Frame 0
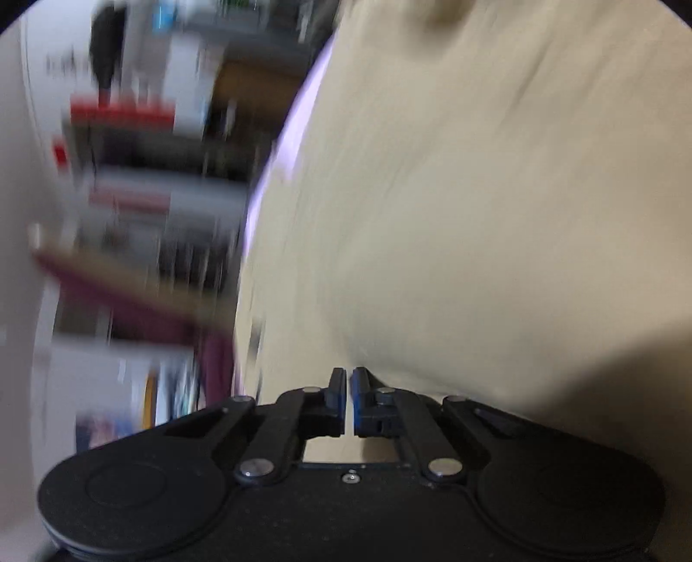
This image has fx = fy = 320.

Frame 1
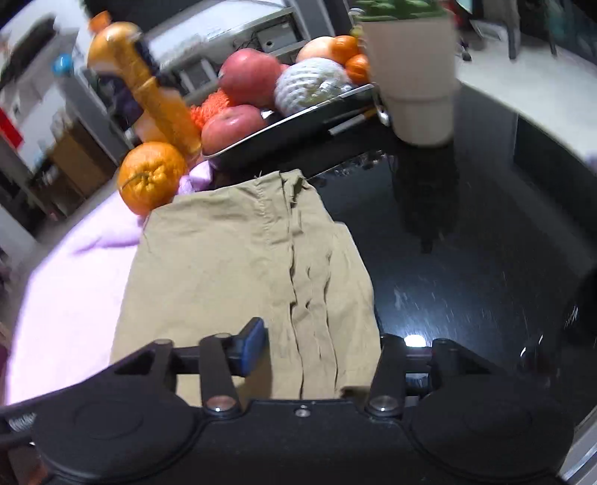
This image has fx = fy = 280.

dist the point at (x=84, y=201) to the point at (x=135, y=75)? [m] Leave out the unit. 2.38
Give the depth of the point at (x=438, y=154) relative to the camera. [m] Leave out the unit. 0.24
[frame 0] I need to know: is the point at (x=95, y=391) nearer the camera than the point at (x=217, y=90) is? no
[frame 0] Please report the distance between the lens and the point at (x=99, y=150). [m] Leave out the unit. 2.61
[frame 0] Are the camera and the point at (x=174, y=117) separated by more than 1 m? yes
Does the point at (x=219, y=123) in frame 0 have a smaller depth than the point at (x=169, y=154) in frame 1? no
